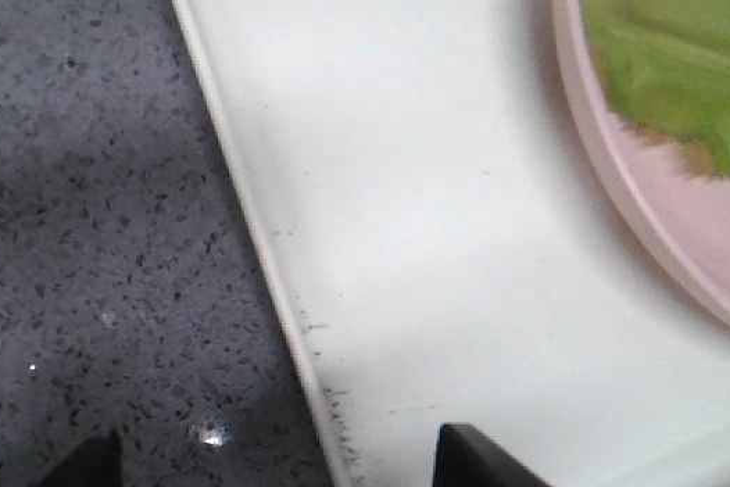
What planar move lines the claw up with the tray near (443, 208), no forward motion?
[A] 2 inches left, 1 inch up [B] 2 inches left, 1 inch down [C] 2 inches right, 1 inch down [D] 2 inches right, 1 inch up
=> D
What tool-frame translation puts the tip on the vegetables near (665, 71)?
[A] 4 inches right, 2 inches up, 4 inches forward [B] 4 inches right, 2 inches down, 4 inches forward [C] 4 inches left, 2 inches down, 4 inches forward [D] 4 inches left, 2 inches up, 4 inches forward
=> A
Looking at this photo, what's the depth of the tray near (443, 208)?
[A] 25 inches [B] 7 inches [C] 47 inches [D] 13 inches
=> B
